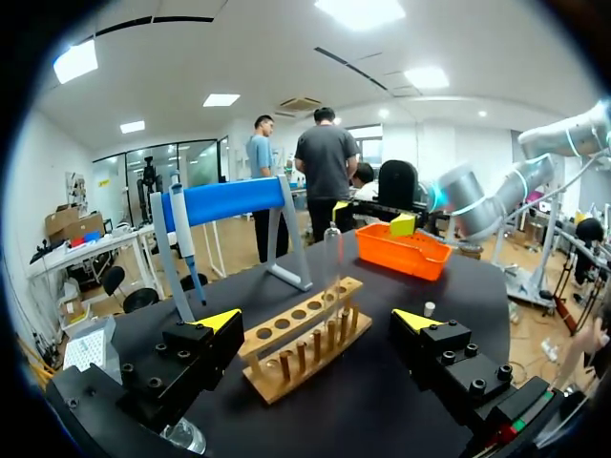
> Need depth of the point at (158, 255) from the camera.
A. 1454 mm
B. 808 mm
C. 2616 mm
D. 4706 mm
C
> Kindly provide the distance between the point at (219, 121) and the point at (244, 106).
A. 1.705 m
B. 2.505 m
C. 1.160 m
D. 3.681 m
C
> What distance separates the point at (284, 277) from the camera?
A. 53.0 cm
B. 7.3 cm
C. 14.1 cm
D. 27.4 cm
A
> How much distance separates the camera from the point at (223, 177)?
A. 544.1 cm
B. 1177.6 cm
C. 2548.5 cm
A
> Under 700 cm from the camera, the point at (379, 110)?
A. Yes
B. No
A
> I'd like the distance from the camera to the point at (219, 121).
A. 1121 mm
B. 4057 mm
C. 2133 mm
B
